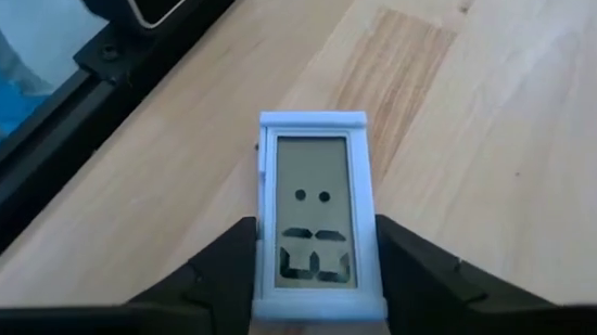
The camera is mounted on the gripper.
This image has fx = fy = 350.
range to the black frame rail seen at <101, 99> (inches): 4.7
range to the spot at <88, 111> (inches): 4.6
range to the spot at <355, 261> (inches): 3.7
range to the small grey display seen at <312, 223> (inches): 4.0
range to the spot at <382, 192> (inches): 4.5
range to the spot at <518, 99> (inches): 5.2
